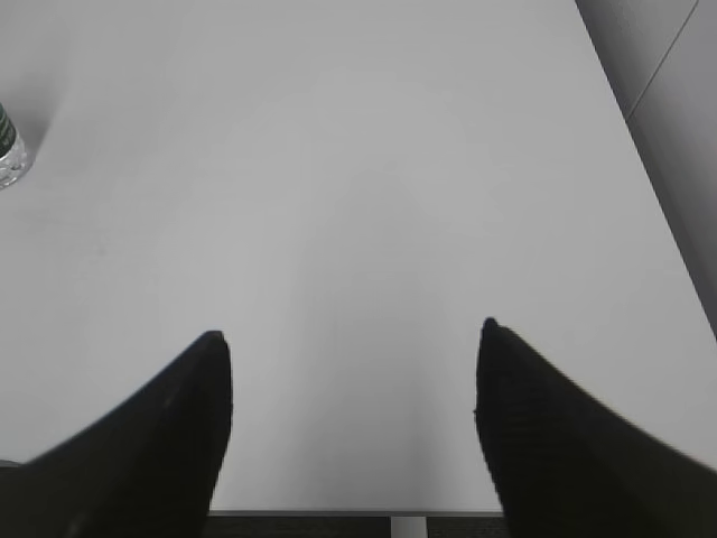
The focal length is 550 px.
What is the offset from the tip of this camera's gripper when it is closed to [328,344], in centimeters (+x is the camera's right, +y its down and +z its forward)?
(-2.0, 3.7, 24.0)

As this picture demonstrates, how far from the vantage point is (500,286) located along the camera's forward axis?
1.307 ft

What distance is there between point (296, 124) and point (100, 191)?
16.6cm

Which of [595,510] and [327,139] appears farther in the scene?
[327,139]

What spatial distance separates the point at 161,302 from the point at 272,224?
96 mm

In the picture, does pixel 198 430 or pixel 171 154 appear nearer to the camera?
pixel 198 430

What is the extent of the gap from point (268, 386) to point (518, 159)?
28.5 centimetres

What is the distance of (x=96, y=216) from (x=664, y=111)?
1.660ft

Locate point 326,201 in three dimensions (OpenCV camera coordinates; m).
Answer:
(-0.027, -0.038, 0.431)

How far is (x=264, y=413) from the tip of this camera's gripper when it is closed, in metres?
0.230

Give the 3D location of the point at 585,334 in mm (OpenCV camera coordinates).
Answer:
(155, 59, 382)

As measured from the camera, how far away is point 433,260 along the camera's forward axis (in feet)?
1.333

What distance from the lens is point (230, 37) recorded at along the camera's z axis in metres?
0.540

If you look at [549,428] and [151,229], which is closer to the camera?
[549,428]

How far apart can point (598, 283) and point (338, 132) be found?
241mm

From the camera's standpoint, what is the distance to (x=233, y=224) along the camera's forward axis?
41.0cm

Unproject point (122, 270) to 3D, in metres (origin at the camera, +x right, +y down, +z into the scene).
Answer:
(-0.164, 0.015, 0.380)

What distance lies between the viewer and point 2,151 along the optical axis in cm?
40.1

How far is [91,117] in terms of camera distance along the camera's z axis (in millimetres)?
460

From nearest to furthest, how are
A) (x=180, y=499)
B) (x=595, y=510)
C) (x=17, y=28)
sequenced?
1. (x=595, y=510)
2. (x=180, y=499)
3. (x=17, y=28)

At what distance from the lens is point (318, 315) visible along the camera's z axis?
0.372 meters

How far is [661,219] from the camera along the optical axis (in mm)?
449

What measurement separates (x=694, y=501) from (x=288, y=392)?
0.972 feet

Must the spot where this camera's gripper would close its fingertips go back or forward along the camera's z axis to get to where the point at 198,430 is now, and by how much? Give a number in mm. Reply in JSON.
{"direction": "back", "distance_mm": 24}

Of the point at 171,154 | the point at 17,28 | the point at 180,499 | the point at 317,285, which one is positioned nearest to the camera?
the point at 180,499

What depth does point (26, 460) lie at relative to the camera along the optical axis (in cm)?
30.6

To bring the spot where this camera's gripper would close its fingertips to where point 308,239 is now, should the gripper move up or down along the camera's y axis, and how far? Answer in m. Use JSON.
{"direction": "up", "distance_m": 0.033}
